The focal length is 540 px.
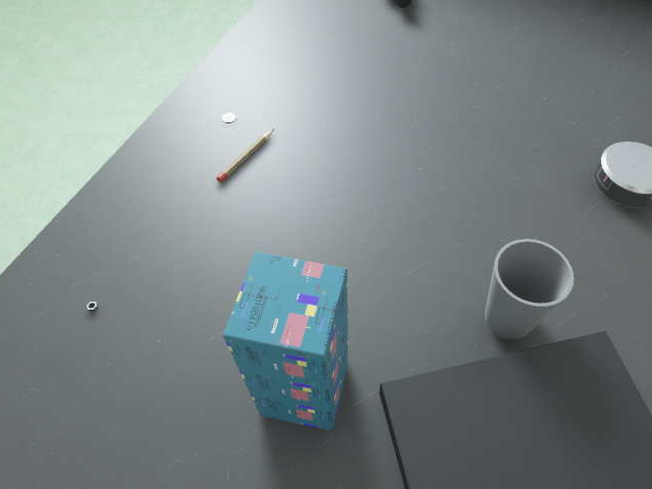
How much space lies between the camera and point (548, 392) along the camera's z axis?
49.0 centimetres

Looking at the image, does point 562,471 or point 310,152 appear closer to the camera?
point 562,471

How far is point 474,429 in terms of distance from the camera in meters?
0.475

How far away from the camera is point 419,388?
0.498 meters

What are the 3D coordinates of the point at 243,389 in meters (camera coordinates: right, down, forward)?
(-0.080, 0.142, 0.535)

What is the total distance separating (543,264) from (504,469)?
19.4cm

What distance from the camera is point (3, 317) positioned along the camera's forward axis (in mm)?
591

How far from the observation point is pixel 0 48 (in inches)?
93.97

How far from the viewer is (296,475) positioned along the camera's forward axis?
488mm

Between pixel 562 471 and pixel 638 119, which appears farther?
pixel 638 119

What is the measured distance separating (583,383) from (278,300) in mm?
310

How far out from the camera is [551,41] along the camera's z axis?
0.827m

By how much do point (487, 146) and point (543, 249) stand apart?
0.242 metres

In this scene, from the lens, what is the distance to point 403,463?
1.517 feet

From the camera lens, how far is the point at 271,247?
0.628 m

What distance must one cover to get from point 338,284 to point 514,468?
234 millimetres

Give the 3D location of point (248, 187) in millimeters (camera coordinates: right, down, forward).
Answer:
(-96, -70, 679)

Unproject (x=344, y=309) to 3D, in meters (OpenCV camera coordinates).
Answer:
(0.015, 0.051, 0.428)

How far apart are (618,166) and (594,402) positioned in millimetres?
303

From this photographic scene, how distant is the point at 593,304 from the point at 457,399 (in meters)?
0.203
